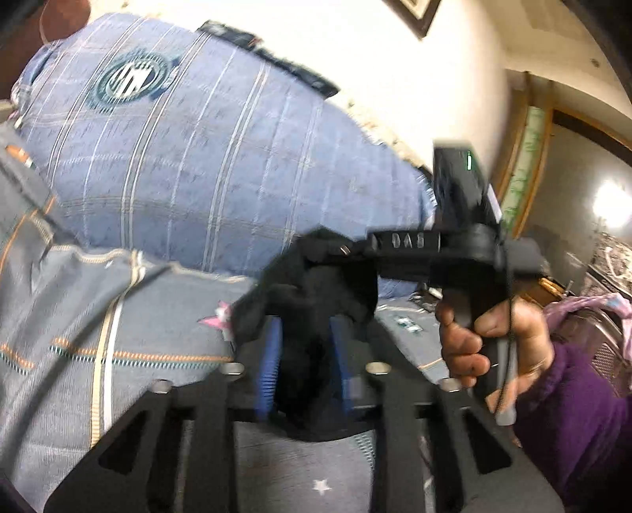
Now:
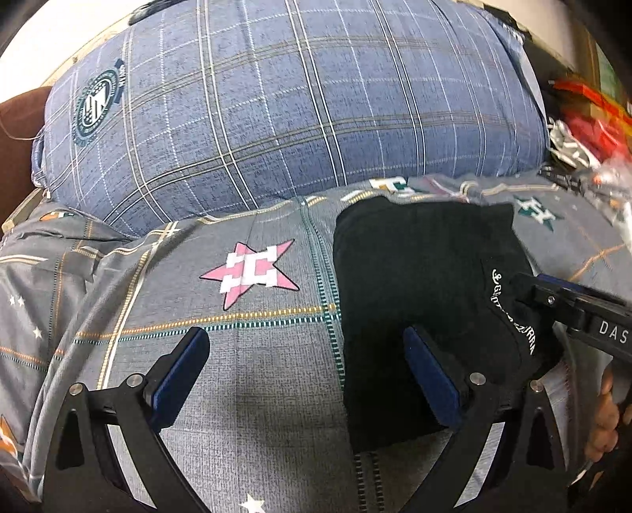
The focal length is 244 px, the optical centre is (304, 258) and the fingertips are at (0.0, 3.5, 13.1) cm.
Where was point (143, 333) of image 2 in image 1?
[147, 360]
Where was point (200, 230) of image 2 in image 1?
[171, 274]
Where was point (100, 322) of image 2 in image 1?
[81, 335]
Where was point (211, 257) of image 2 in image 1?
[199, 306]
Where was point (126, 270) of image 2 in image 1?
[113, 285]
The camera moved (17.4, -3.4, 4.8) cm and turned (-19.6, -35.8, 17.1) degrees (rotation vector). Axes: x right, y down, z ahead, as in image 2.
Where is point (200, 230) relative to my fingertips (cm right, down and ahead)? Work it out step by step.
Match in image 1: (171, 274)
Lens distortion: large, but it has little effect on this depth
Corrected for the turn = (171, 274) rotated by (19.6, 35.8, -17.1) degrees = (330, 204)
Shift in x = 330 - 200 = 130 px
Pixels from centre = 330 - 304 = 26 px
Depth = (focal length * move right - pixels from centre * move ahead) / shift = (244 * 17.4 - 26 * 4.8) / 130 = (4245.6 - 124.8) / 130 = 4120.8 / 130 = 31.7 cm
Right of the camera ~ -14.6 cm
Down from the camera ~ -3.9 cm
From the fingertips = (right, down, depth) - fingertips = (-14.6, -3.9, 31.7) - (0.0, 3.5, 13.1) = (-14.6, -7.4, 18.6) cm
If I closed now, would that point be between the fingertips? no
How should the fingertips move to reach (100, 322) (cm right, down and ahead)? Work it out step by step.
Match in image 1: (81, 335)
Lens distortion: too large to triangulate
Depth by eye ~ 20.1 cm
Right of the camera ~ -23.6 cm
Down from the camera ~ 7.4 cm
From the fingertips = (right, down, depth) - fingertips = (-23.6, 7.4, 20.1) - (0.0, 3.5, 13.1) = (-23.6, 3.9, 7.0) cm
If I closed now, would that point be between the fingertips? no
